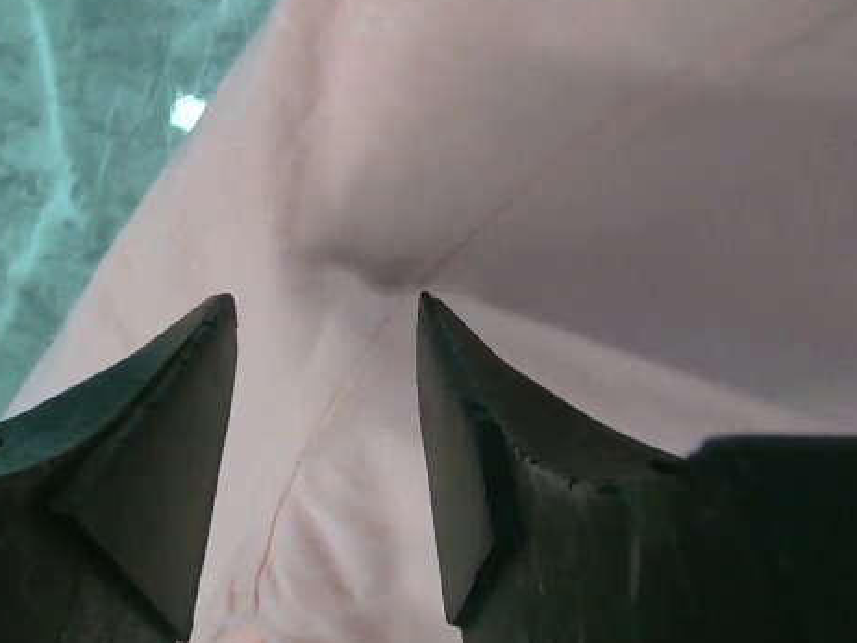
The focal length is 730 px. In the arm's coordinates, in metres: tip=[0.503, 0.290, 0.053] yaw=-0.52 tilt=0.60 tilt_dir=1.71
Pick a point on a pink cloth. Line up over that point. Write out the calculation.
Pink cloth: pixel (583, 75)
Spot straight below the gripper: (370, 258)
Error right in the image ≈ 0.043 m
Error up in the image ≈ 0.047 m
Image right, in the arm's axes = (cos(yaw), sin(yaw)) = (cos(-0.52), sin(-0.52)) = (0.868, -0.497)
Image up, in the arm's axes = (-sin(yaw), cos(yaw)) = (0.497, 0.868)
Move = error right * image right + error up * image up = 0.043 * (0.868, -0.497) + 0.047 * (0.497, 0.868) = (0.061, 0.019) m
Target = tip + move = (0.503, 0.290) + (0.061, 0.019) = (0.564, 0.309) m
Distance to move = sqrt(0.061^2 + 0.019^2) = 0.064 m
Lined up to begin with (within 0.02 m)? 0.064 >= 0.02, so no
